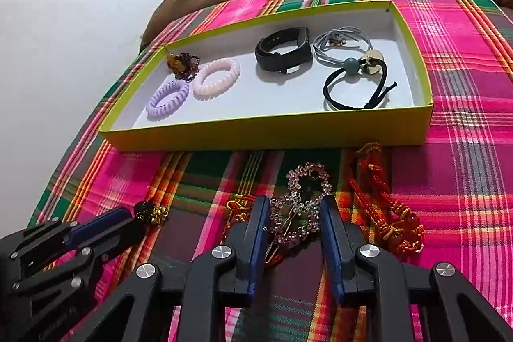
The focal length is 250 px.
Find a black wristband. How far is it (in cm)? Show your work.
Location: (270, 61)
Endpoints: (257, 62), (309, 40)
Size in pixels = sqrt((309 - 257)^2 + (62 - 40)^2) = 56 px
True size: about 5.0 cm
Distance from the camera = focal length * true size / size in pixels = 250 * 5.0 / 56 = 22.3 cm
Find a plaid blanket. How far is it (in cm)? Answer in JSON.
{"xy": [502, 186], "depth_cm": 10.7}
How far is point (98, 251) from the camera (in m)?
0.109
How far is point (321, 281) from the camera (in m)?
0.108
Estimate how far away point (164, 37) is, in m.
0.402
